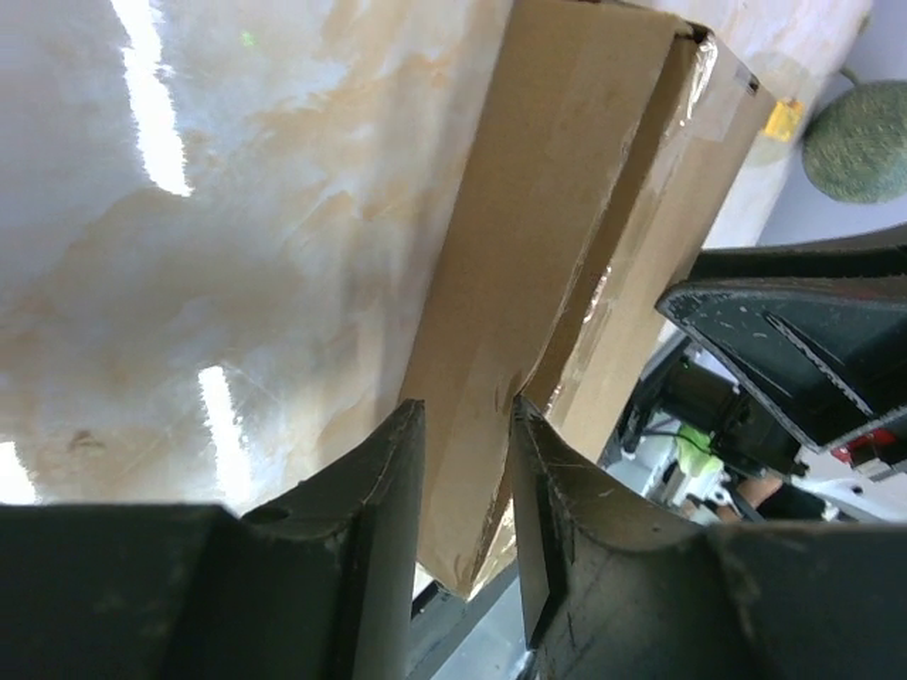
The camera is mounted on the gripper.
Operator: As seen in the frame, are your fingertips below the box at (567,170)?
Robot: Yes.
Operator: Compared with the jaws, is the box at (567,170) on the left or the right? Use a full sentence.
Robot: The box at (567,170) lies to the gripper's right.
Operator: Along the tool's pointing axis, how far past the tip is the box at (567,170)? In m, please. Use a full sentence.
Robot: Moving straight along its axis, the tool tip reaches the level of the box at (567,170) after 0.039 meters.
